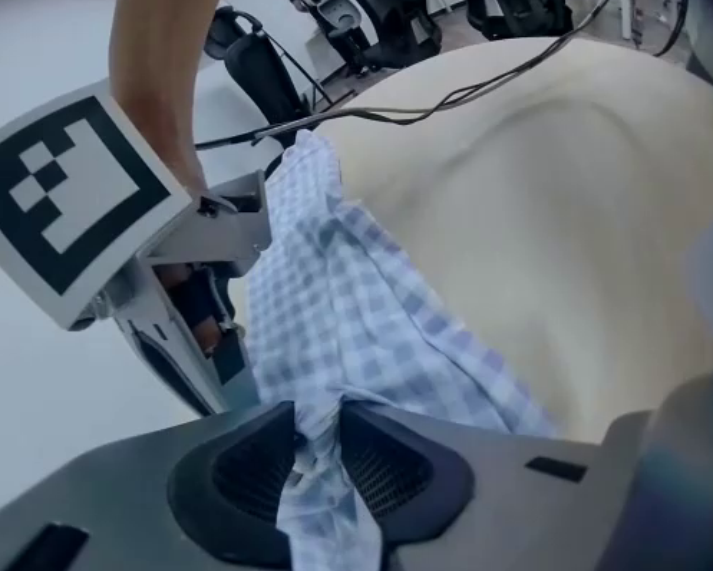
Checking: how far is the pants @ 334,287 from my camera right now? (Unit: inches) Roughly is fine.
7

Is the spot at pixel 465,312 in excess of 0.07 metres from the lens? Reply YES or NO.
YES

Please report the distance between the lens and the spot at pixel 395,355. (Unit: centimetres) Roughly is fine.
14

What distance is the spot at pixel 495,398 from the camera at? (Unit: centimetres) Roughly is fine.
10

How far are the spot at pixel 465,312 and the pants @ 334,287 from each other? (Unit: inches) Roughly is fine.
4

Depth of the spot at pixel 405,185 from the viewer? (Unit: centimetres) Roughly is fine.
19

